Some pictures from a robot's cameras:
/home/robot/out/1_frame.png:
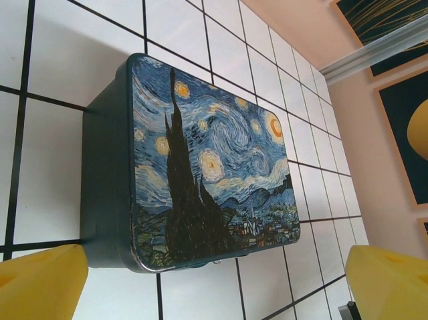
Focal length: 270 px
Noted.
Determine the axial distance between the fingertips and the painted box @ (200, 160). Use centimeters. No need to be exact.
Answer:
9 cm
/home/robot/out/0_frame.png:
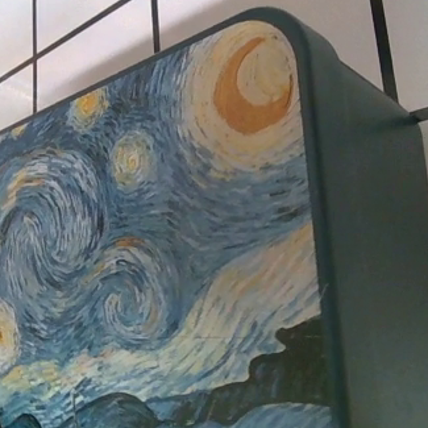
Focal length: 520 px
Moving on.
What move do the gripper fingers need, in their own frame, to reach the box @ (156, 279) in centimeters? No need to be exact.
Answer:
left: 1 cm, up: 0 cm, forward: 3 cm
